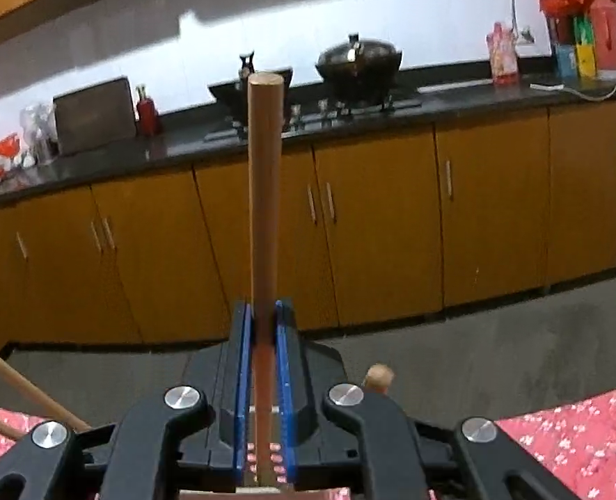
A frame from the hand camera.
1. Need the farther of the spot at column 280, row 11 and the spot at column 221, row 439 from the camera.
spot at column 280, row 11
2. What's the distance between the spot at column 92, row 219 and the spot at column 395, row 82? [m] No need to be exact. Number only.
1.3
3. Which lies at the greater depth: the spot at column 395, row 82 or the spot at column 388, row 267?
spot at column 395, row 82
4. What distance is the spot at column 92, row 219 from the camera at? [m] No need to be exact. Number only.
1.4
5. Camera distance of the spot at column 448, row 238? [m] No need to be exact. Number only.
1.4
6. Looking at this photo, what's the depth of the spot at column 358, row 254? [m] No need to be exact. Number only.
1.4
